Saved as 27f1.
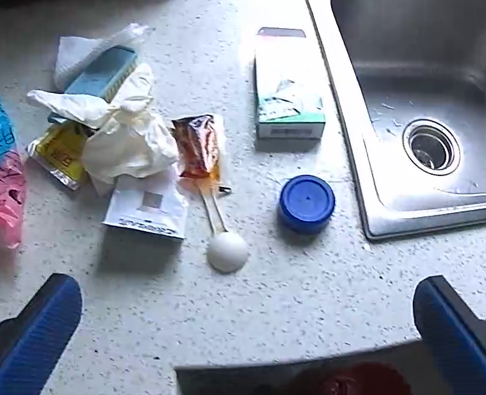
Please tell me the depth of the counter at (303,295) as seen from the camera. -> 27.6 centimetres
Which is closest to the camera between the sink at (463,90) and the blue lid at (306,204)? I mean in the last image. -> the blue lid
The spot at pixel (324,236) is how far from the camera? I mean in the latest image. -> 29.5 centimetres
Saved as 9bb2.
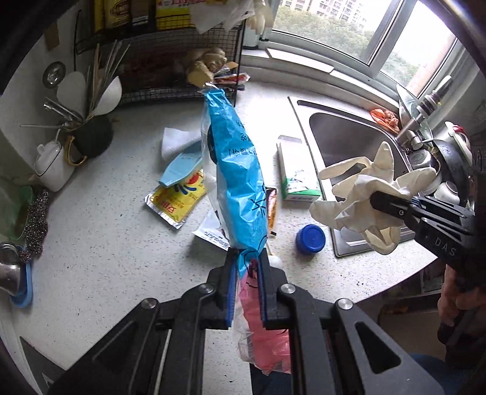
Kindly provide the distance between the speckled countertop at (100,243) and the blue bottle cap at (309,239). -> 30.7 centimetres
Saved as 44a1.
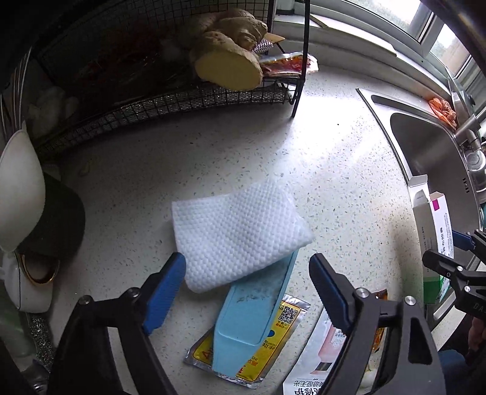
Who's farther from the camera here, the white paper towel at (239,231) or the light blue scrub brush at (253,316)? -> the white paper towel
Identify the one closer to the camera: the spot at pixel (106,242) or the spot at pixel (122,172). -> the spot at pixel (106,242)
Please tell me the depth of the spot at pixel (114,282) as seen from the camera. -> 13.3 centimetres
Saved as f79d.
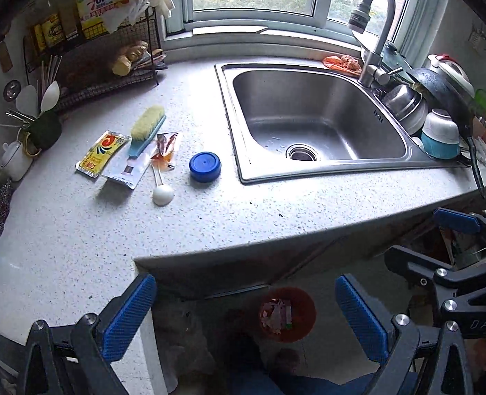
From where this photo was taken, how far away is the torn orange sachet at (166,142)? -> 31.0 centimetres
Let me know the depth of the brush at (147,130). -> 30.2 centimetres
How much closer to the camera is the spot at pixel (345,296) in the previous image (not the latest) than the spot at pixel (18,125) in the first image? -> 26.7 centimetres
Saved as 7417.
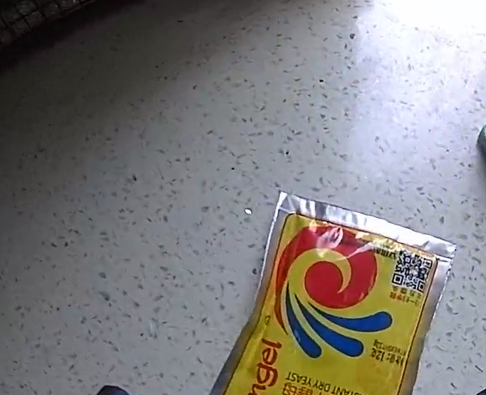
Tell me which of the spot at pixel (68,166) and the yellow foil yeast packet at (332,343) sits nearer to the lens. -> the yellow foil yeast packet at (332,343)
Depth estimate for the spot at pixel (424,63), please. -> 17.3 centimetres
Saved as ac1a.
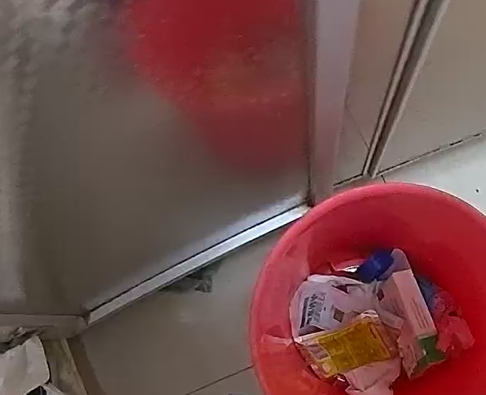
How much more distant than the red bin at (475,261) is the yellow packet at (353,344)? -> 9.5 centimetres
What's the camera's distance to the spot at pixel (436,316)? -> 40.4 centimetres
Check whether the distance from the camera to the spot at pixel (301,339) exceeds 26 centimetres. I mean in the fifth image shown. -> no
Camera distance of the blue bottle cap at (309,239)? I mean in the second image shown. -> 24.6 centimetres
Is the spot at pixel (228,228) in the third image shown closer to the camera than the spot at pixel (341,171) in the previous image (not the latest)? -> yes
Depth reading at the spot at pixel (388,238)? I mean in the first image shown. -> 29.5 centimetres
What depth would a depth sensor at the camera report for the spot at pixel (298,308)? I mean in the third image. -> 13.3 centimetres
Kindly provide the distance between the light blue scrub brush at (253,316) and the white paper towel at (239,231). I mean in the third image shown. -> 6.0 centimetres
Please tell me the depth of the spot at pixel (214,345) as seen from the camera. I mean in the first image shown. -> 25.9 centimetres
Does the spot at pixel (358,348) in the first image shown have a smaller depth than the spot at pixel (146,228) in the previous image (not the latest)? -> no
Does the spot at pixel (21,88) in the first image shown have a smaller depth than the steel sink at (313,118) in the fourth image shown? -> yes
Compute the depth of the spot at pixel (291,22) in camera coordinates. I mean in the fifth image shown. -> 19.7 centimetres
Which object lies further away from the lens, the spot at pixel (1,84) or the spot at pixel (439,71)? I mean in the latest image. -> the spot at pixel (439,71)
